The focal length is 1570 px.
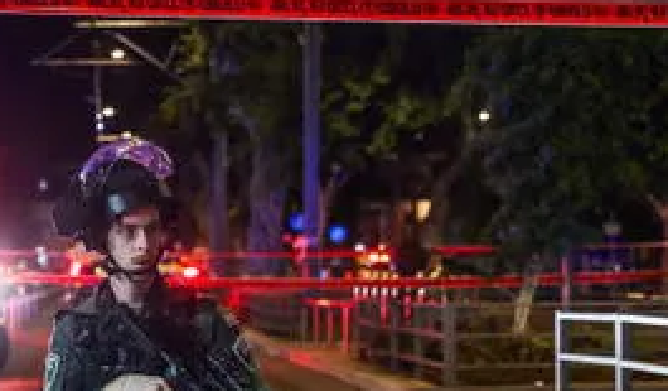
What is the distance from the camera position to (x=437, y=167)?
47.4 metres

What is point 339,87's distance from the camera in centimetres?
3596

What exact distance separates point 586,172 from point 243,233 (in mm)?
37861

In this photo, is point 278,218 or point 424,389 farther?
point 278,218

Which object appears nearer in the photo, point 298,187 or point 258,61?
point 258,61

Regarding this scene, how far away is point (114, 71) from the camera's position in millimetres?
45361

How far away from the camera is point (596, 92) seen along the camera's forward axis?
2063 centimetres

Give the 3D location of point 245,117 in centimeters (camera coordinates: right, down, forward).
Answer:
(-205, -181, 3637)

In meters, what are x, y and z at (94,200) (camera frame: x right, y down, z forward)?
(-0.88, 0.02, 5.75)

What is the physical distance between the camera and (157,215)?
578 cm

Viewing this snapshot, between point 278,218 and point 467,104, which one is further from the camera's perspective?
point 278,218

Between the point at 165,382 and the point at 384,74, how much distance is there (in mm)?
29261

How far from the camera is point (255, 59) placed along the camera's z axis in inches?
1395

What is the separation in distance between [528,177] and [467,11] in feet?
37.4

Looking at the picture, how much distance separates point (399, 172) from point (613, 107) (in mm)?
34434

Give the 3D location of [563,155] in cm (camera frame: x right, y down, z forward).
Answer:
(297, -52, 2050)

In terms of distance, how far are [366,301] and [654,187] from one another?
13805 mm

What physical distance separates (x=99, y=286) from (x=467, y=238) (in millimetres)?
34181

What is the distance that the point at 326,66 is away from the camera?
35.0 metres

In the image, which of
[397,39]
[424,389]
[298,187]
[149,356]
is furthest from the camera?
[298,187]

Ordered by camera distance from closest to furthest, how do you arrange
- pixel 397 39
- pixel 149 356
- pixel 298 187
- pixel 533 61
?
pixel 149 356
pixel 533 61
pixel 397 39
pixel 298 187

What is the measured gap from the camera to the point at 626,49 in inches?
814

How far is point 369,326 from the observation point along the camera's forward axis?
21194mm
